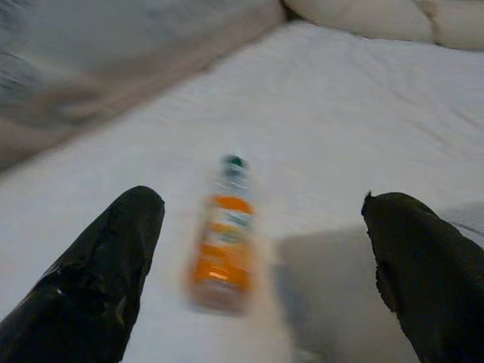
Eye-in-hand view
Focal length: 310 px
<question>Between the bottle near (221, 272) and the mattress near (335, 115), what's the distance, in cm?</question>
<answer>40.7 cm</answer>
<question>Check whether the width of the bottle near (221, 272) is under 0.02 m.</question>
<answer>no</answer>
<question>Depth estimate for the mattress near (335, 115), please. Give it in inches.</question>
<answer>21.8 in</answer>
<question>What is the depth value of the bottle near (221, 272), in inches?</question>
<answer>9.6 in</answer>
